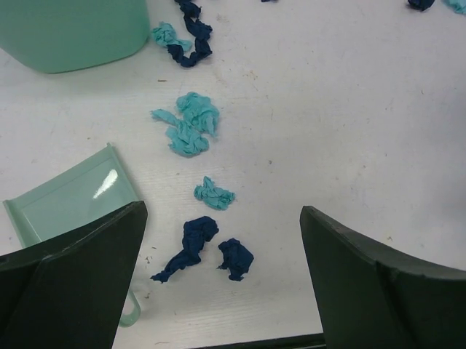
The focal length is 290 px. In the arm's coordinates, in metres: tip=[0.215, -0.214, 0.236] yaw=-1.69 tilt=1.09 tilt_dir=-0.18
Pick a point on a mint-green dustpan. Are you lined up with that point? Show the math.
Mint-green dustpan: pixel (65, 204)
Where the gripper would land, going straight down: (210, 225)
Offset right in the image ≈ -0.181 m
Offset up in the image ≈ 0.024 m
Image right, in the arm's axes = (cos(yaw), sin(yaw)) = (cos(-1.69), sin(-1.69)) = (-0.119, -0.993)
Image up, in the arm's axes = (-sin(yaw), cos(yaw)) = (0.993, -0.119)
Move = offset right × image right + offset up × image up = -0.181 × (-0.119, -0.993) + 0.024 × (0.993, -0.119) = (0.045, 0.177) m
New position = tip + move = (0.215, -0.214) + (0.045, 0.177) = (0.260, -0.037) m
Distance to move = √(0.045² + 0.177²) = 0.183 m
Lined up (within 0.02 m)? 0.183 ≥ 0.02, so no
